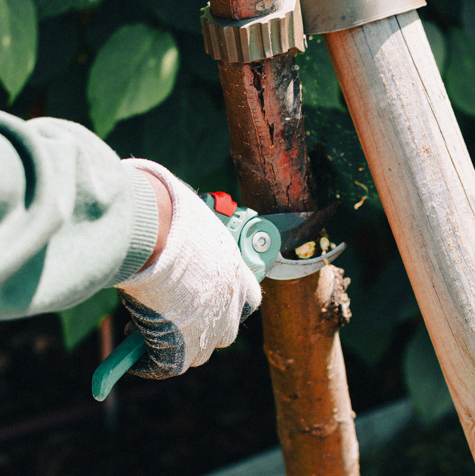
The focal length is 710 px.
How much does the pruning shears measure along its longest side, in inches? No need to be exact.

8 in

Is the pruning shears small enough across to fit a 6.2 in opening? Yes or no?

yes

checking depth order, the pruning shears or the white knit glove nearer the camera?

the white knit glove

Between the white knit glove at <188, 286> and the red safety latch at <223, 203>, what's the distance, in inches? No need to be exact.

4 in

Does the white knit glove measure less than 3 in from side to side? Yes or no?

no

